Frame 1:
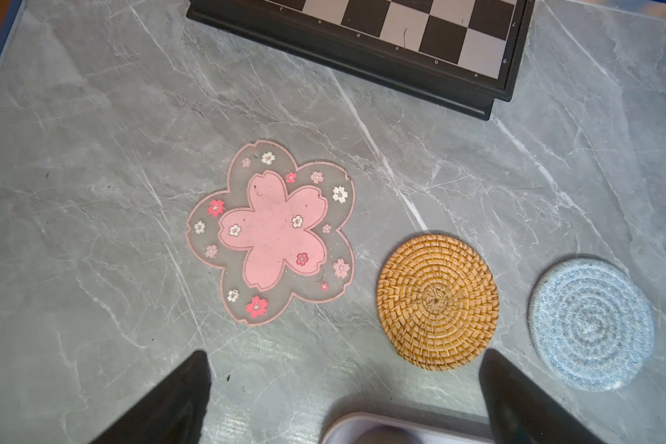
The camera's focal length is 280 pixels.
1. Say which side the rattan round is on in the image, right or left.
right
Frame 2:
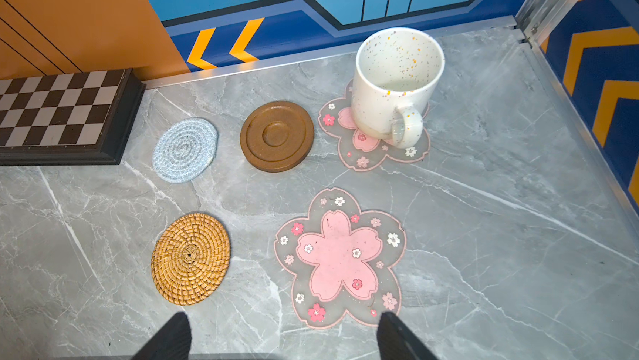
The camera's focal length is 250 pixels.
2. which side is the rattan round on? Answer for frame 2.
left
